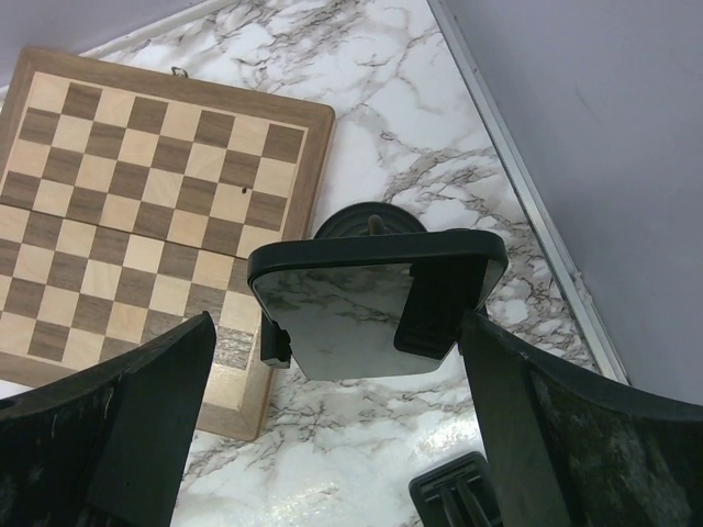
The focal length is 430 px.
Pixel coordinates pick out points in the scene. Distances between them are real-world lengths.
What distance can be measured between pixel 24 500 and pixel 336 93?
384mm

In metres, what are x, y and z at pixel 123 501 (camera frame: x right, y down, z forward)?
(-0.049, 0.050, 0.090)

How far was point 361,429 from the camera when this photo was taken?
36.9cm

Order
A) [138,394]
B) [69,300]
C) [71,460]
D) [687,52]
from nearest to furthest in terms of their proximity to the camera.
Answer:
[71,460] < [138,394] < [687,52] < [69,300]

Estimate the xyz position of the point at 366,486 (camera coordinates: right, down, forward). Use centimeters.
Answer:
(1.0, 18.8, 36.5)

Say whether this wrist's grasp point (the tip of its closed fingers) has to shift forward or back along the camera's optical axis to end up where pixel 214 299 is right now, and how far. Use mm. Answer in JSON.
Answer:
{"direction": "forward", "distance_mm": 207}

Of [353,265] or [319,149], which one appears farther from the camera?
[319,149]

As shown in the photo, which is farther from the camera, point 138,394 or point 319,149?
point 319,149

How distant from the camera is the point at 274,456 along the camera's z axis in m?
0.369

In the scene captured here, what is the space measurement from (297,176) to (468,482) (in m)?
0.288

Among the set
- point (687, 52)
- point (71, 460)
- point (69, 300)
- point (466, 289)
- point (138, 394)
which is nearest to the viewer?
point (71, 460)

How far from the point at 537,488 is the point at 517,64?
0.371m

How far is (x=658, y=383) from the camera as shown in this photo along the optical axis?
0.351 m

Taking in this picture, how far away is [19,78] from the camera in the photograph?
0.379 meters

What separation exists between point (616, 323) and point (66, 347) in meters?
0.469

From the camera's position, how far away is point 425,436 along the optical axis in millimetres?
367

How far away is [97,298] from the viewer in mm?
360

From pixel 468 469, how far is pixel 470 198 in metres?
0.229

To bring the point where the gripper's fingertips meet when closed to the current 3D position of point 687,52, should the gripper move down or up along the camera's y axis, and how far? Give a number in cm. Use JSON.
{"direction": "up", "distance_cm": 13.0}

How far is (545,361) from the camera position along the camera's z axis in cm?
9.6

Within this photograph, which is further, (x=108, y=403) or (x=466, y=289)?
(x=466, y=289)

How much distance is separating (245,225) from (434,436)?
0.787 feet

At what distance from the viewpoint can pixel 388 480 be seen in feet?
1.196

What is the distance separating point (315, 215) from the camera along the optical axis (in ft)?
1.260

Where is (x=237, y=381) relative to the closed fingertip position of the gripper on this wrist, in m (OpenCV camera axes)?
(-0.089, 0.075, 0.202)

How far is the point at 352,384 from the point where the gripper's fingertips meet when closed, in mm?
238

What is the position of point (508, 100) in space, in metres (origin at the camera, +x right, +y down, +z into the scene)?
(0.140, -0.151, 0.390)
